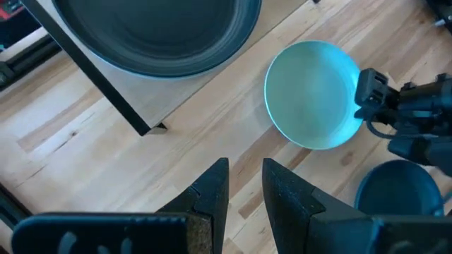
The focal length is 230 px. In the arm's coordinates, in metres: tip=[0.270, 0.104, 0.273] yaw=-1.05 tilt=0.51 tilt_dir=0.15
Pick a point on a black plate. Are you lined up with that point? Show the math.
Black plate: pixel (160, 38)
Where the gripper would land: (200, 160)
Error right in the image ≈ -0.054 m
Error up in the image ≈ 0.120 m
Image right, in the arm's axes = (cos(yaw), sin(yaw)) = (cos(-1.05), sin(-1.05)) = (0.498, -0.867)
Image up, in the arm's axes = (-sin(yaw), cos(yaw)) = (0.867, 0.498)
Move = error right × image right + error up × image up = -0.054 × (0.498, -0.867) + 0.120 × (0.867, 0.498) = (0.077, 0.107) m
Goal = tip + move = (0.270, 0.104) + (0.077, 0.107) = (0.347, 0.211) m
Length of the move = √(0.077² + 0.107²) = 0.132 m
Lined up (within 0.02 m)? 0.132 ≥ 0.02, so no
